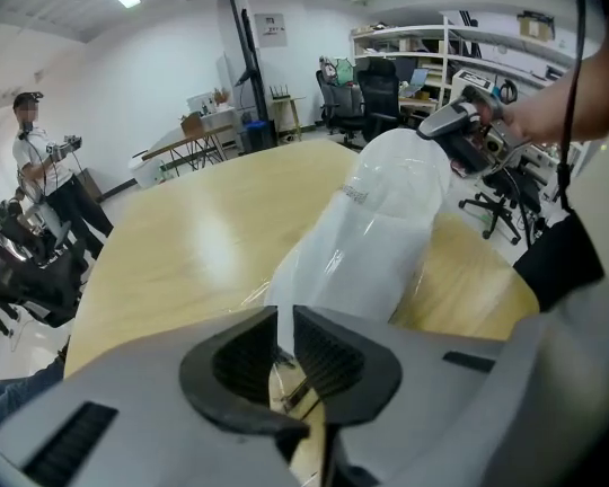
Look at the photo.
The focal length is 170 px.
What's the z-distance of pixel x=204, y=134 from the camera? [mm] 805
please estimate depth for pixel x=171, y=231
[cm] 23.7
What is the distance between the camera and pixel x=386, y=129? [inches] 49.0
